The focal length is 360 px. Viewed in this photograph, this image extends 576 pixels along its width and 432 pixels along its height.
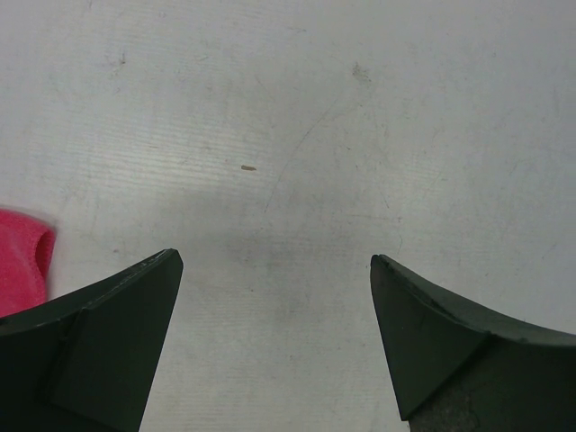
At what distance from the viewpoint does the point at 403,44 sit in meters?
0.315

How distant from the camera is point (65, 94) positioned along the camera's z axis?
0.259 meters

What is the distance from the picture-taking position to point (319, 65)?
300 millimetres

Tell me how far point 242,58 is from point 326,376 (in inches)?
11.31

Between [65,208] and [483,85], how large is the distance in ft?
1.258

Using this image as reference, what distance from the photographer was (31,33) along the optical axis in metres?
0.251

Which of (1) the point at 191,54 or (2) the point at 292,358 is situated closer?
(1) the point at 191,54

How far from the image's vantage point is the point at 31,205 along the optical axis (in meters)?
0.260

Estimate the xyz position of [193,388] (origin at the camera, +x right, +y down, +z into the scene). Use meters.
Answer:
(-0.079, 0.143, 0.299)

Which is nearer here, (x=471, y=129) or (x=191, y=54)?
(x=191, y=54)

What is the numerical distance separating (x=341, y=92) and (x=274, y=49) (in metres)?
0.067

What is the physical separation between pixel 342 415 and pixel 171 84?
329 millimetres

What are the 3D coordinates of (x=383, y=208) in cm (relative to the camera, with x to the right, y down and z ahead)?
(8.9, -1.1, 32.4)

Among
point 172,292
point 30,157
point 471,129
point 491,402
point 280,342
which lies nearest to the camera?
point 491,402

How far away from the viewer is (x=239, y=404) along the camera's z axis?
31.0cm

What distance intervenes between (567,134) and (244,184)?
0.339 m

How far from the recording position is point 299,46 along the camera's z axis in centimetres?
29.4

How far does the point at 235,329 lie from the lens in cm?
30.3

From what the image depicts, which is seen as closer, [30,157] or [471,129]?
[30,157]

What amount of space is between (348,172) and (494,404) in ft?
0.862

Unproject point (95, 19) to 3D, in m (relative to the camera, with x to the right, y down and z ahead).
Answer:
(-0.141, -0.149, 0.259)

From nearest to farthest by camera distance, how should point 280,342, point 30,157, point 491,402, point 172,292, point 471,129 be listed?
1. point 491,402
2. point 172,292
3. point 30,157
4. point 280,342
5. point 471,129

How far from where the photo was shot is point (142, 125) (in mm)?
273
